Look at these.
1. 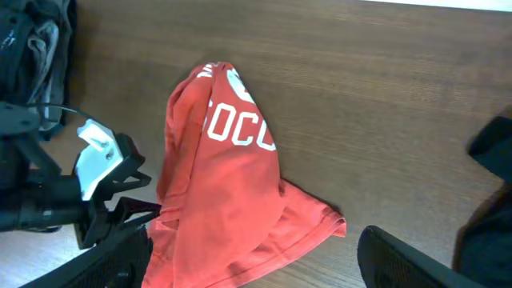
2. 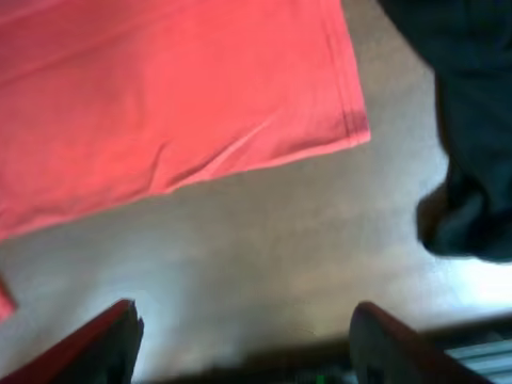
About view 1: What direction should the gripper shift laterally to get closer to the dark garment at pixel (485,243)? right
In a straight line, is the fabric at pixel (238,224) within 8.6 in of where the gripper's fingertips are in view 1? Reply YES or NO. NO
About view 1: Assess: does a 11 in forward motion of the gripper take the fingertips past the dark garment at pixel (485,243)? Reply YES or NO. YES
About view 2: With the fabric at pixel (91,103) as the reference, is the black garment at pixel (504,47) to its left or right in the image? right
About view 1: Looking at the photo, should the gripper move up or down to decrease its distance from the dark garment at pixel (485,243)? down
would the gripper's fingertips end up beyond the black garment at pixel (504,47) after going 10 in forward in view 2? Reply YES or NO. YES
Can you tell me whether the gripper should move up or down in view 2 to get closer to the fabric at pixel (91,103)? up
